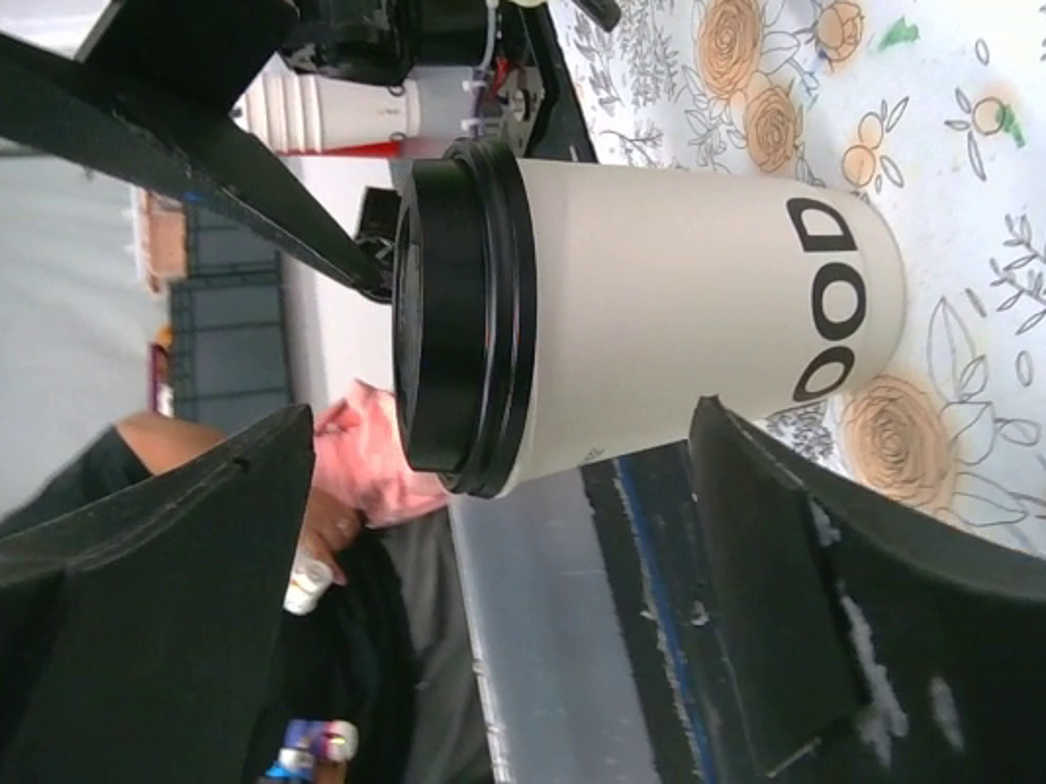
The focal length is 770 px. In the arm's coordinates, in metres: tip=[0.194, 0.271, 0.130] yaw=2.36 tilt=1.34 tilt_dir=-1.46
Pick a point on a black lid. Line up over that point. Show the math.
Black lid: at (463, 304)
Spot straight below the gripper: (975, 371)
Error right in the picture ≈ -0.015 m
Error up in the picture ≈ 0.020 m
Picture right, in the arm's axes = (cos(yaw), sin(yaw)) = (cos(2.36), sin(2.36)) = (-0.710, 0.704)
Picture up, in the arm's axes = (-sin(yaw), cos(yaw)) = (-0.704, -0.710)
Move = error right * picture right + error up * picture up = -0.015 * (-0.710, 0.704) + 0.020 * (-0.704, -0.710) = (-0.003, -0.025) m
Goal = tip + move = (0.194, 0.271) + (-0.003, -0.025) = (0.191, 0.246) m
Length of the move = sqrt((-0.003)^2 + (-0.025)^2) = 0.025 m
Lined up before the move (within 0.02 m)? 0.025 >= 0.02, so no
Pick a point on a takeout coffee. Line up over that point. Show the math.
Takeout coffee: at (580, 298)
Spot straight below the gripper: (975, 371)
Error right in the picture ≈ -0.013 m
Error up in the picture ≈ 0.021 m
Picture right, in the arm's axes = (cos(yaw), sin(yaw)) = (cos(2.36), sin(2.36)) = (-0.710, 0.704)
Picture up, in the arm's axes = (-sin(yaw), cos(yaw)) = (-0.704, -0.710)
Move = error right * picture right + error up * picture up = -0.013 * (-0.710, 0.704) + 0.021 * (-0.704, -0.710) = (-0.006, -0.024) m
Goal = tip + move = (0.194, 0.271) + (-0.006, -0.024) = (0.188, 0.247) m
Length of the move = sqrt((-0.006)^2 + (-0.024)^2) = 0.025 m
Lined up before the move (within 0.02 m)? 0.025 >= 0.02, so no
